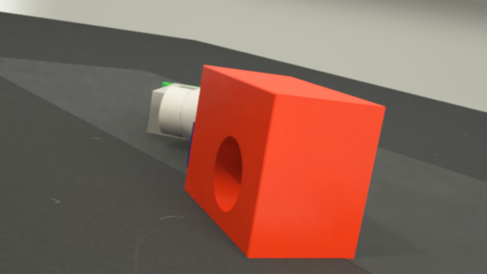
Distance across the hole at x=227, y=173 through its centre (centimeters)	3.0 cm
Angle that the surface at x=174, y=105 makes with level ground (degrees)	67°
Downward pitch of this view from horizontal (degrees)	10°
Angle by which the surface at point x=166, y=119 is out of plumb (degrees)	13°
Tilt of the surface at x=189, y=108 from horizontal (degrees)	71°
